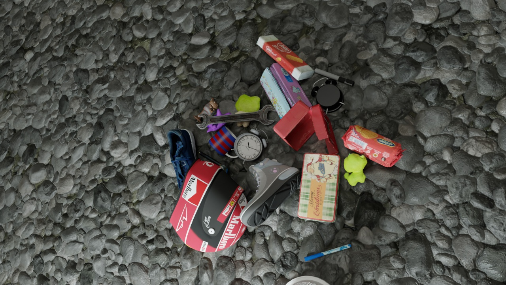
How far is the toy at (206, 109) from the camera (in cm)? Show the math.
Edge pixels: (216, 102), (197, 121)
True span ~ 9.9 cm
Span in pixels = sqrt((216 - 197)**2 + (121 - 102)**2) = 27 px
Focal length ~ 360 px
Depth = focal length * true span / span in pixels = 360 * 9.9 / 27 = 132.0 cm
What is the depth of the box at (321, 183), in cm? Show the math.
Edge pixels: (322, 154), (316, 221)
True span ~ 20.6 cm
Span in pixels = sqrt((322 - 316)**2 + (221 - 154)**2) = 67 px
Depth = focal length * true span / span in pixels = 360 * 20.6 / 67 = 110.7 cm
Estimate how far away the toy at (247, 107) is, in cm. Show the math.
Edge pixels: (245, 94), (245, 127)
True span ~ 11.6 cm
Span in pixels = 127 - 94 = 33 px
Depth = focal length * true span / span in pixels = 360 * 11.6 / 33 = 126.5 cm
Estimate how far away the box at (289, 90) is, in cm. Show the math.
Edge pixels: (264, 69), (311, 106)
True span ~ 20.2 cm
Span in pixels = sqrt((311 - 264)**2 + (106 - 69)**2) = 60 px
Depth = focal length * true span / span in pixels = 360 * 20.2 / 60 = 121.2 cm
